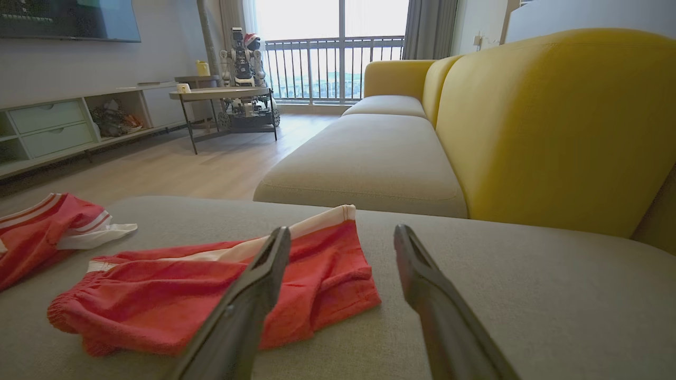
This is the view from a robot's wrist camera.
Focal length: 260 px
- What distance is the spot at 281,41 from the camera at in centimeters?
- approximately 370.6 centimeters
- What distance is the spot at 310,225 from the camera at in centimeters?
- approximately 32.7 centimeters
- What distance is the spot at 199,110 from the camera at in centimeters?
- approximately 295.6 centimeters
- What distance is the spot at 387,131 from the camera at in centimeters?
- approximately 110.5 centimeters
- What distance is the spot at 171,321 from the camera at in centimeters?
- approximately 22.0 centimeters
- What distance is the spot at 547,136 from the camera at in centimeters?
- approximately 47.4 centimeters
